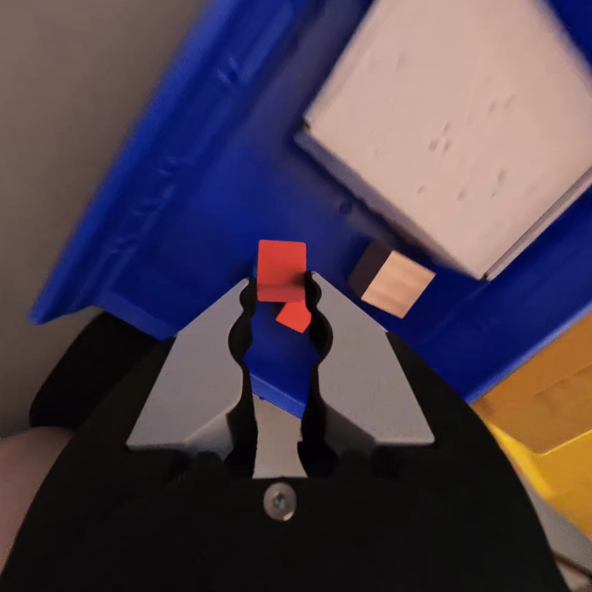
**Question:** Can you tell how far the spot at column 234, row 258 is from the camera, in cm?
**Answer:** Approx. 22.2 centimeters.

**Question:** Estimate depth: the spot at column 216, row 358. I need it in cm.
**Answer:** Approx. 8.4 centimeters.

**Question:** What depth does the camera see the spot at column 544, row 524 at, in cm?
**Answer:** Approx. 51.3 centimeters.

**Question:** Which is nearest the camera out of the spot at column 388, row 273 and the spot at column 274, row 448?
**Answer:** The spot at column 388, row 273.

**Question:** How far is the spot at column 408, row 445 away from the spot at column 544, row 524, in cm?
**Answer:** Approx. 71.5 centimeters.

**Question:** What's the camera's distance to the spot at column 166, row 374, in cm?
**Answer:** Approx. 7.8 centimeters.

**Question:** What is the Euclidean distance between the spot at column 274, row 448 and the spot at column 166, row 374, in cm?
**Answer:** Approx. 28.2 centimeters.

